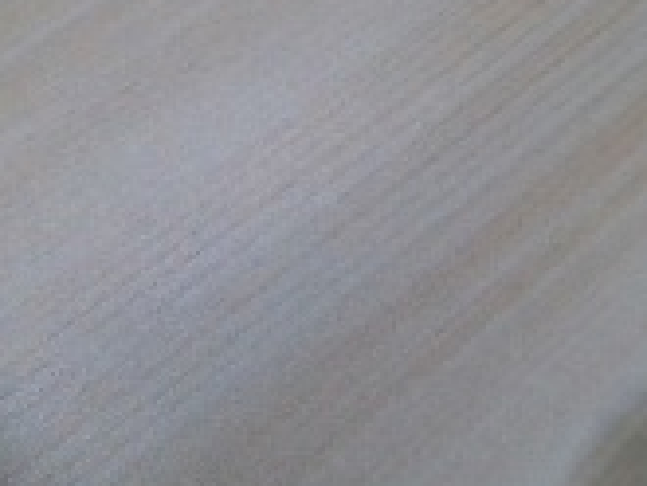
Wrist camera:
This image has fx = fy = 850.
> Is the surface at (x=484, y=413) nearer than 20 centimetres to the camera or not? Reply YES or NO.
YES
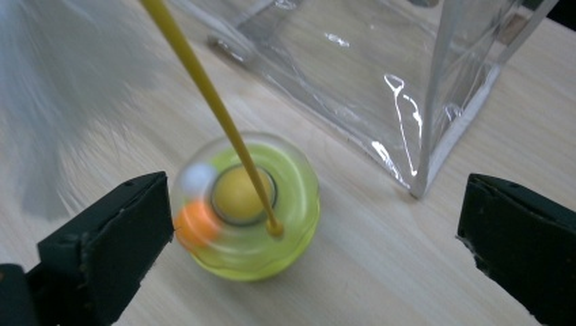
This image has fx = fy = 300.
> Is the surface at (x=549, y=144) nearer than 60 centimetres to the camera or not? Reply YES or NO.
YES
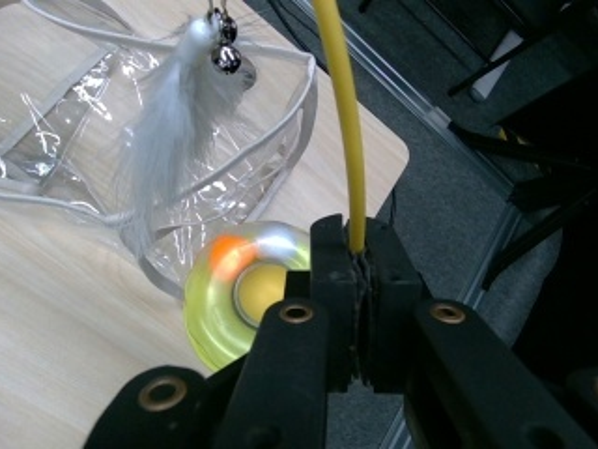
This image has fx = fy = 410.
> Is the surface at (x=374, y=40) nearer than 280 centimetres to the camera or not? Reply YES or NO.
YES
